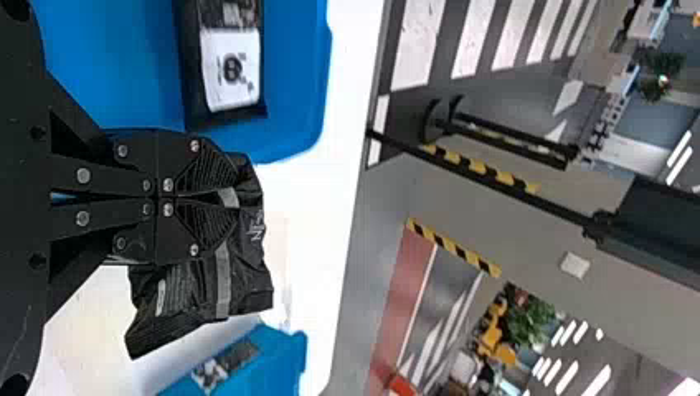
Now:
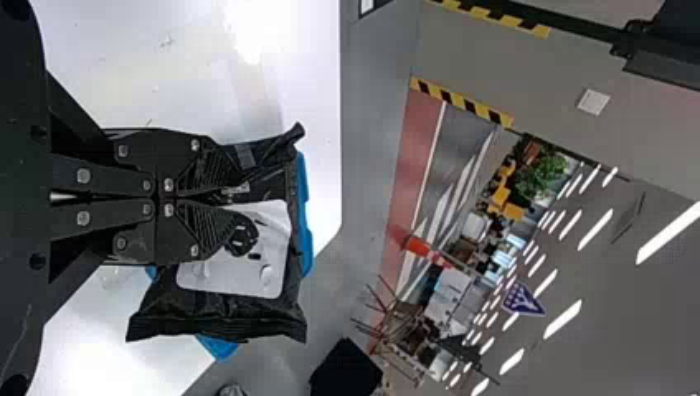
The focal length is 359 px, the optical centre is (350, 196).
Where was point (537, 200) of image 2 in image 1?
[530, 344]
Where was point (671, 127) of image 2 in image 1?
[650, 300]
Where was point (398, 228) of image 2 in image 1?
[383, 362]
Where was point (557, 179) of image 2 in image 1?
[549, 323]
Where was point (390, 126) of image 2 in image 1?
[385, 260]
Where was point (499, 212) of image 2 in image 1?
[490, 354]
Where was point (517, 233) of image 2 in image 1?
[510, 379]
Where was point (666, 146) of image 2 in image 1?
[649, 317]
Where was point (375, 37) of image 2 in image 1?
[379, 183]
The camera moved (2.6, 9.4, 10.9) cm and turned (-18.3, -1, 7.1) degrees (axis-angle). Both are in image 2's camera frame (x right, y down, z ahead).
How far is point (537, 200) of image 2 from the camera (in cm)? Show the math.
Match in image 1: (530, 344)
Lens distortion: small
Without the rotation = (530, 344) rotated by (18.3, 1, -7.1) degrees = (535, 201)
Disparity in x = 535 - 537 = -2 px, too small to triangulate
Depth: about 989.5 cm
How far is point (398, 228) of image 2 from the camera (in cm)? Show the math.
Match in image 1: (383, 362)
Lens distortion: small
Without the rotation = (383, 362) rotated by (18.3, 1, -7.1) degrees = (398, 232)
Disparity in y = 232 - 228 = 4 px, too small to triangulate
Depth: about 446.8 cm
